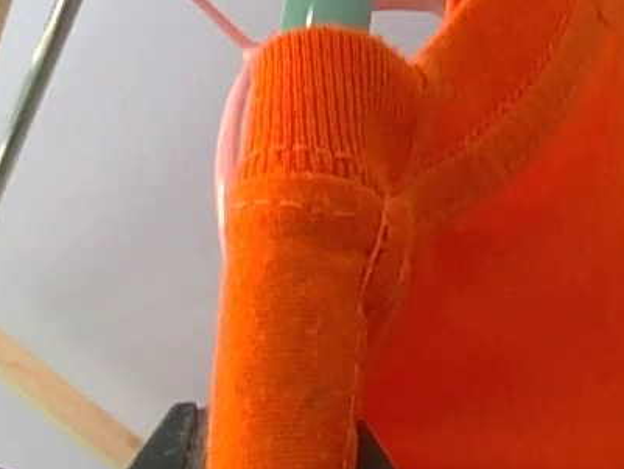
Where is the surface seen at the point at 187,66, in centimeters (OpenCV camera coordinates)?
(-8.8, -11.7, 71.5)

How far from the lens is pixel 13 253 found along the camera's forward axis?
73.5 centimetres

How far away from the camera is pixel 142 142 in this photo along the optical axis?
2.374 ft

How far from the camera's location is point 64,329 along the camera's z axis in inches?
29.21

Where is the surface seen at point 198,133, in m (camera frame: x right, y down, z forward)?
(-0.081, -0.071, 0.721)

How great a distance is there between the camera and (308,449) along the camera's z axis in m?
0.11

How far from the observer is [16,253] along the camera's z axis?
735mm

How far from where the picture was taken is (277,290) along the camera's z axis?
0.11 m

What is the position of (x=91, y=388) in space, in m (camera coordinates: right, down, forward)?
(-0.167, 0.117, 0.746)

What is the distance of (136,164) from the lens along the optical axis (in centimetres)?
72.6

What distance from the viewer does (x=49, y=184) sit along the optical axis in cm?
72.9

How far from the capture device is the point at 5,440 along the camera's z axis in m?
0.76
